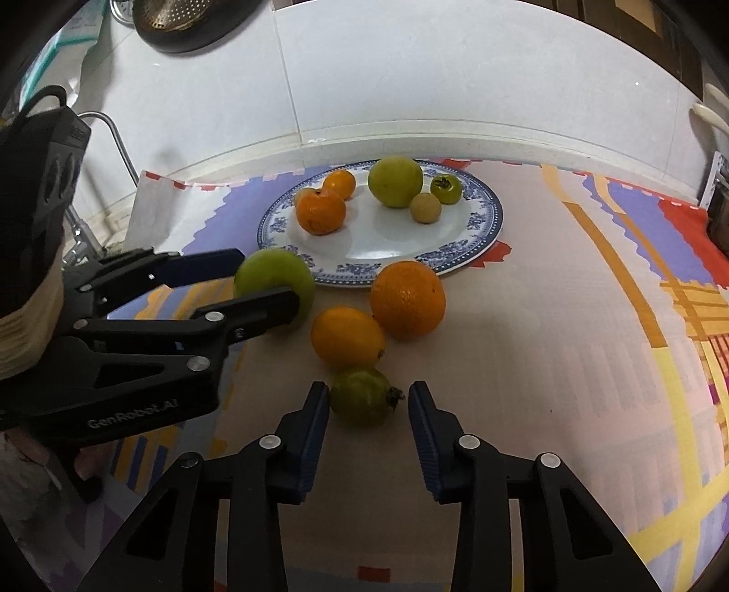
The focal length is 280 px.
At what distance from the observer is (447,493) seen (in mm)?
63

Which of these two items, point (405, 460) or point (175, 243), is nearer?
point (405, 460)

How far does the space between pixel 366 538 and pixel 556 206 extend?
12.75 inches

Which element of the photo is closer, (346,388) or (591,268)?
(346,388)

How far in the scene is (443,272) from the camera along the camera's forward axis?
16.8 cm

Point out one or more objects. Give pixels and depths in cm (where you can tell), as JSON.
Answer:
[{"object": "big green apple", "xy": [273, 278], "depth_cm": 14.1}, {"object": "sink tap", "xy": [114, 136]}, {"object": "blue-patterned plate", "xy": [483, 227], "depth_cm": 19.6}, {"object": "small green fruit", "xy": [362, 395], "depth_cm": 11.4}]

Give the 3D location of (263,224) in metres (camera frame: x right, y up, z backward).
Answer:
(-0.098, 0.082, -0.239)

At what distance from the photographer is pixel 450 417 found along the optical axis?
9.1cm

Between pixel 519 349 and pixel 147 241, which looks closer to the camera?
pixel 519 349

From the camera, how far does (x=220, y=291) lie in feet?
0.671

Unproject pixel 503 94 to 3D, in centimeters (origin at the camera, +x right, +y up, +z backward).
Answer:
(16.1, 26.2, -22.9)

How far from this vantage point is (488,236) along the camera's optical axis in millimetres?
185

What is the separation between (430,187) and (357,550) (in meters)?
0.271

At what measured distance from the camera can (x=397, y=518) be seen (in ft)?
0.313

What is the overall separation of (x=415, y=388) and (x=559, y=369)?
8.8 centimetres

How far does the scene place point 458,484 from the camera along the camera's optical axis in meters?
0.064

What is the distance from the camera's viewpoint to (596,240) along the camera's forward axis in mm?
195

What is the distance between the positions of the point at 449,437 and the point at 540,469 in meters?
0.031
